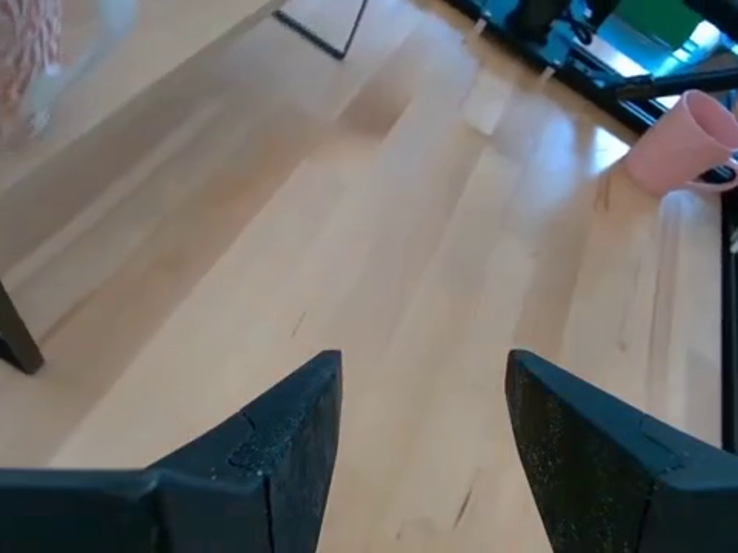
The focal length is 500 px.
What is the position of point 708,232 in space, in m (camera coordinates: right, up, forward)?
(0.439, 0.057, 0.634)

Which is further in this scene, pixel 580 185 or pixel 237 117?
pixel 580 185

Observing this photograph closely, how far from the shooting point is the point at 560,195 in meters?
0.553

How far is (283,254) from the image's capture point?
0.389 meters

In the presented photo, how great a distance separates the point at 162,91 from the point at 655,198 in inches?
23.69

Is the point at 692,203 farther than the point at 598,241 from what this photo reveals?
Yes

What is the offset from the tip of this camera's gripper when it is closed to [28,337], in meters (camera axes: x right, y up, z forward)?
(-0.189, -0.012, 0.150)

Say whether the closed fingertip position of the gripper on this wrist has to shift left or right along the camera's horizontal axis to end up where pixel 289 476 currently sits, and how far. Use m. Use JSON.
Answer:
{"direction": "left", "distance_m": 0.022}

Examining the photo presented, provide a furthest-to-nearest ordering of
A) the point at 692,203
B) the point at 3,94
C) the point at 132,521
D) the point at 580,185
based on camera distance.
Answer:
1. the point at 692,203
2. the point at 580,185
3. the point at 3,94
4. the point at 132,521

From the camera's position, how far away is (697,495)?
51 millimetres

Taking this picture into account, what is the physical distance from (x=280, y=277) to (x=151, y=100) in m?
0.170

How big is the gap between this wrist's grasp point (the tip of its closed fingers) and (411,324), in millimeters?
293

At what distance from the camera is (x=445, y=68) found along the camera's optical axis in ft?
1.919

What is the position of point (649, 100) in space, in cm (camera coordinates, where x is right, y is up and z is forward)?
(38.6, 24.2, 67.6)

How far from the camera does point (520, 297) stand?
458mm

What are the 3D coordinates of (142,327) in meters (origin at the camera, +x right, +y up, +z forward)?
(-0.148, -0.034, 0.325)

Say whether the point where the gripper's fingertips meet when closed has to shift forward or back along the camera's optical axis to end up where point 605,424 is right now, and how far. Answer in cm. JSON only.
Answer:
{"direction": "back", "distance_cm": 3.9}

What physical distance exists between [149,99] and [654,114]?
685mm

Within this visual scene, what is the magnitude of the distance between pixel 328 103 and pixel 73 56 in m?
0.288

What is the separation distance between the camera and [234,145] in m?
0.421

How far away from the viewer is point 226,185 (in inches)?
15.76

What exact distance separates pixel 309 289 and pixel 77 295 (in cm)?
15.5

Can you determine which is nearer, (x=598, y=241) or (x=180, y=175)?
(x=180, y=175)

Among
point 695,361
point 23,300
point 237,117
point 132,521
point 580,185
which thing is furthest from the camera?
point 580,185

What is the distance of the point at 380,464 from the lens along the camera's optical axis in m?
0.339

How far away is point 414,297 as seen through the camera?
41.5 centimetres

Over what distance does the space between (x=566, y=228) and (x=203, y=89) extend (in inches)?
15.16
